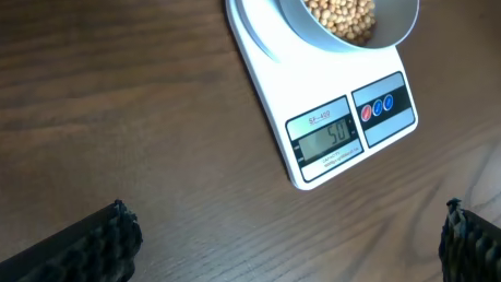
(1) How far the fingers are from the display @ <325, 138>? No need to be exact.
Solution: Roughly 22 cm
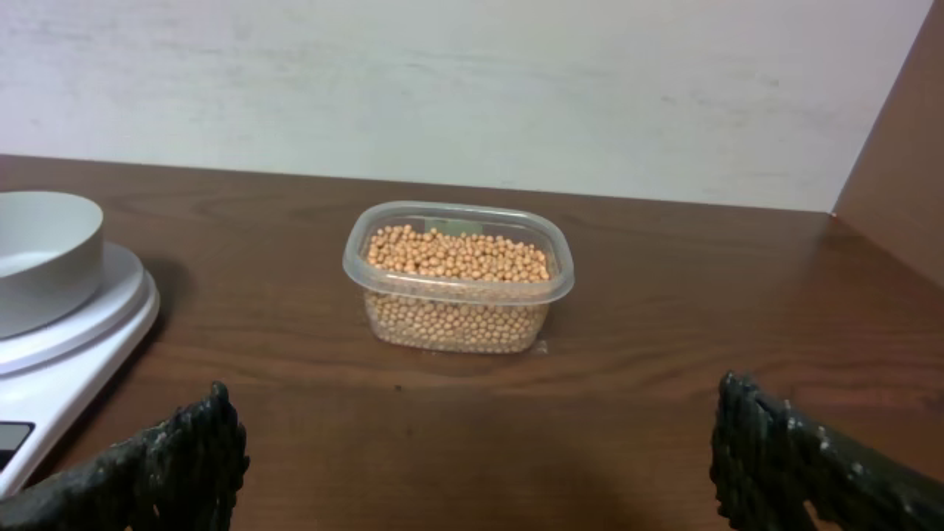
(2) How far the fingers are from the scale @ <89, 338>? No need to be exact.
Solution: Roughly 31 cm
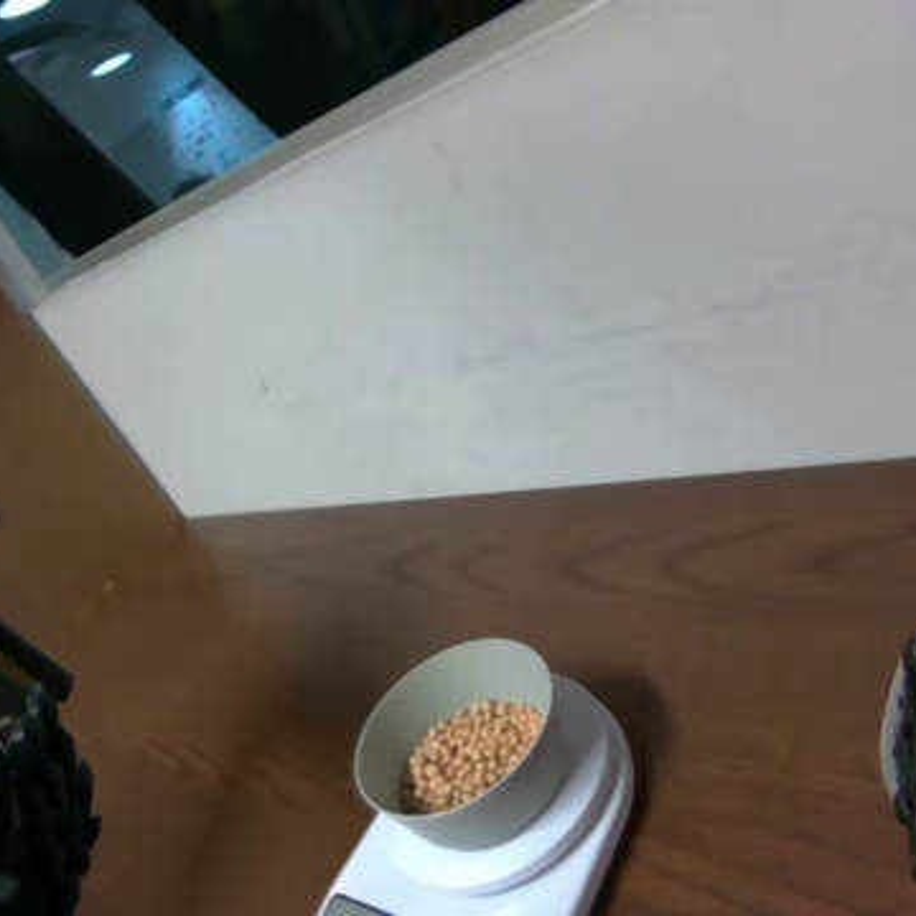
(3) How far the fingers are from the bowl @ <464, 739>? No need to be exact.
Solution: Roughly 41 cm
